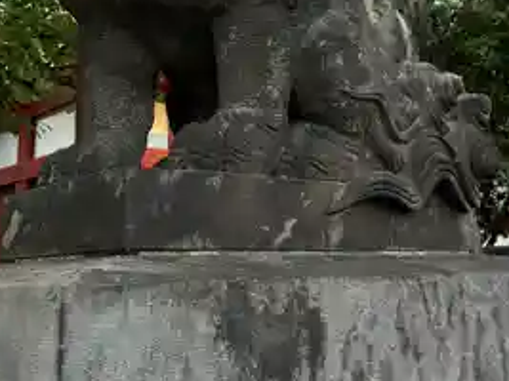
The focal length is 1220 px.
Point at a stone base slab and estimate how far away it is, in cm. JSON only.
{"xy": [220, 216], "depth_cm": 207.7}
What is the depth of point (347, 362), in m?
1.907
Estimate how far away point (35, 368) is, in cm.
166.1
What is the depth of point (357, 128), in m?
2.370
